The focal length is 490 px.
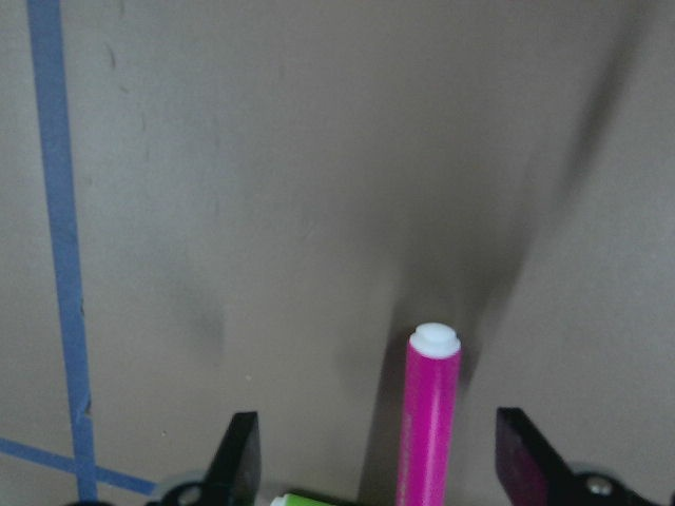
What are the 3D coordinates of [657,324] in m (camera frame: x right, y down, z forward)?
(0.092, 0.021, 0.141)

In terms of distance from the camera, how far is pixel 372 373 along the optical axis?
0.167m

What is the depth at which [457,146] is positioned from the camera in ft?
0.427

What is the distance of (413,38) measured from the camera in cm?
12.1

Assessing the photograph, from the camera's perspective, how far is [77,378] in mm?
195

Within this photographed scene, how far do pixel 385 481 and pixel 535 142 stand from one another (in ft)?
0.445

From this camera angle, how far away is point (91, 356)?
189 millimetres

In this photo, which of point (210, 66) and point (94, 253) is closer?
point (210, 66)

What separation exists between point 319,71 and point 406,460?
123 mm

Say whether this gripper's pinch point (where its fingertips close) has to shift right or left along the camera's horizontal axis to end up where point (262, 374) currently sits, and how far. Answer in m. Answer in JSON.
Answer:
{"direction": "left", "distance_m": 0.040}

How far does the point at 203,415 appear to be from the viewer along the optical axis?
19.1 cm

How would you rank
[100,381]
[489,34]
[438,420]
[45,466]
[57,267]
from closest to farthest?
1. [489,34]
2. [438,420]
3. [57,267]
4. [100,381]
5. [45,466]

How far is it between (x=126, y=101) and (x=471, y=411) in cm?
14.7

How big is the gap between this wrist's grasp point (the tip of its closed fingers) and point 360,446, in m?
0.027

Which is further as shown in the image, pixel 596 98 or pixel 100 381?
pixel 100 381

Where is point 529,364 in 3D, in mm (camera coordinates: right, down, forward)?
(60, 35, 154)

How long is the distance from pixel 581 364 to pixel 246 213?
113 mm

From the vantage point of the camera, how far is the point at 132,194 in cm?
15.5

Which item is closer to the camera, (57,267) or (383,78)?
(383,78)

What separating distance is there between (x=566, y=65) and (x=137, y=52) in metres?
0.112

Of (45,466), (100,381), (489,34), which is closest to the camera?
(489,34)

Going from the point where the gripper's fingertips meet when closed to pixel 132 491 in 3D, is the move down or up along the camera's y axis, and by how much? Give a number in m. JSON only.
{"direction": "down", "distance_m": 0.050}

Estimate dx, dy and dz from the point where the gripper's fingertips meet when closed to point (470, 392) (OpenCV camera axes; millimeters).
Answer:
(32, -11, 3)

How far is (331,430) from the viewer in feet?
0.597

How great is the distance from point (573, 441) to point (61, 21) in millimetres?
203

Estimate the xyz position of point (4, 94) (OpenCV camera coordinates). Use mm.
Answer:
(-102, -48, 148)

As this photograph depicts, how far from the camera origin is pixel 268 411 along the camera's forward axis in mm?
184
